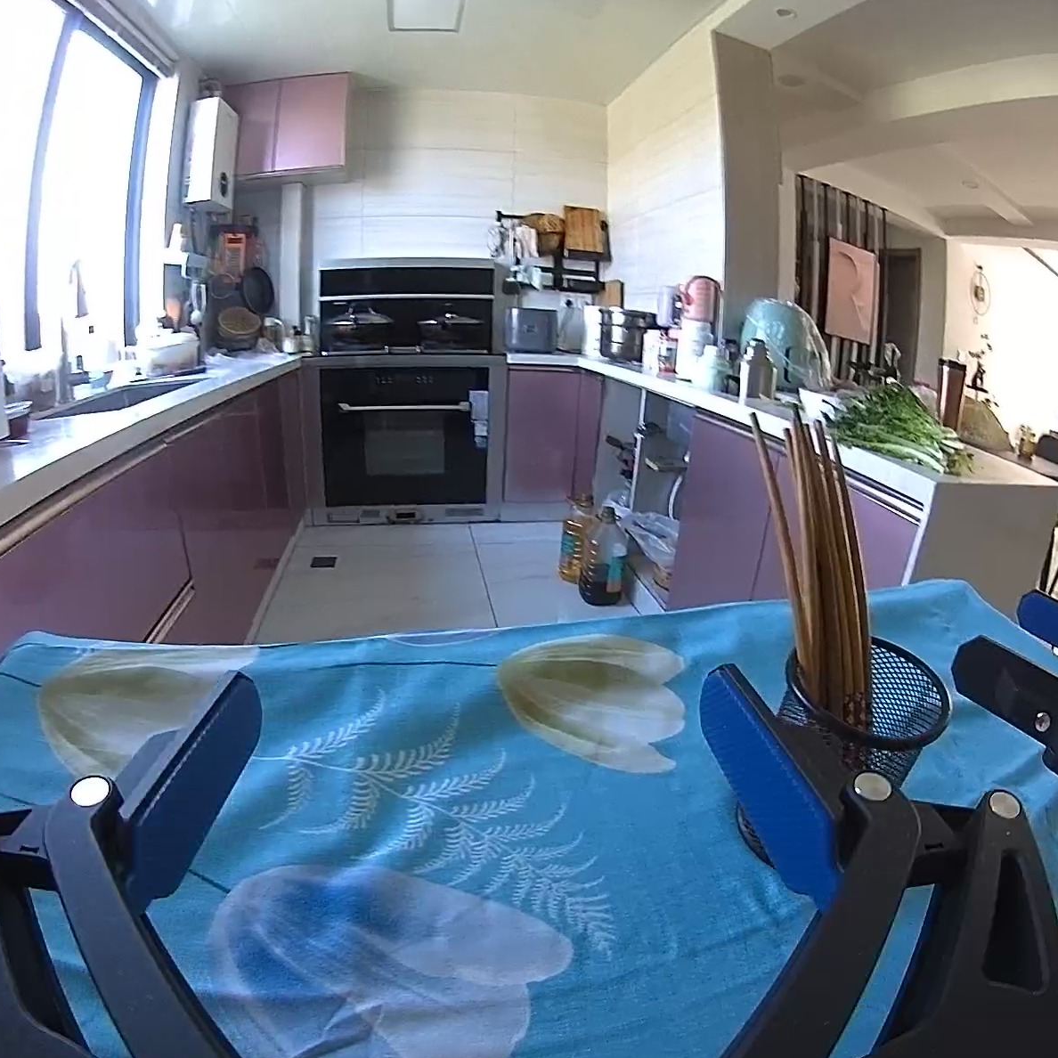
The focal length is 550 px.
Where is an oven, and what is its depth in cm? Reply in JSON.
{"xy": [407, 435], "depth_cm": 239.3}
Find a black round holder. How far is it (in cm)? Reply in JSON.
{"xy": [907, 692], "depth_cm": 20.0}
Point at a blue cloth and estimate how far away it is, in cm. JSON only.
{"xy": [476, 857], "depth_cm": 22.0}
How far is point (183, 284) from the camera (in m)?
1.932
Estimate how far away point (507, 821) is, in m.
0.241
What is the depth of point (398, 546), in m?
2.324
